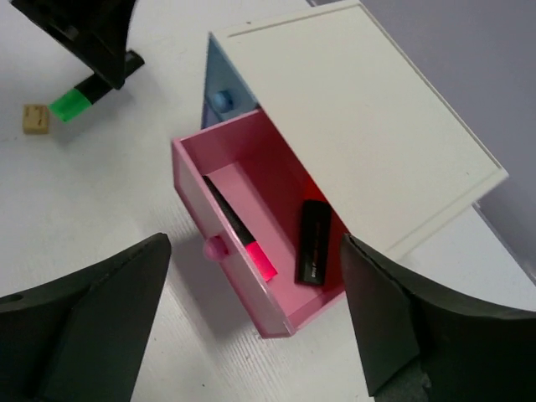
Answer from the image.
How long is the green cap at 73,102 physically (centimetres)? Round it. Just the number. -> 3
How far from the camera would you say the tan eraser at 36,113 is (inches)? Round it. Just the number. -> 14
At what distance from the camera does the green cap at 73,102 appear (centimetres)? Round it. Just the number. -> 32
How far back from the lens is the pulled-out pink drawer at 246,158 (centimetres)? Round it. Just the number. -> 31
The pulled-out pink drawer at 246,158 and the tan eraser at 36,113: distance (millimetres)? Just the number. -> 245
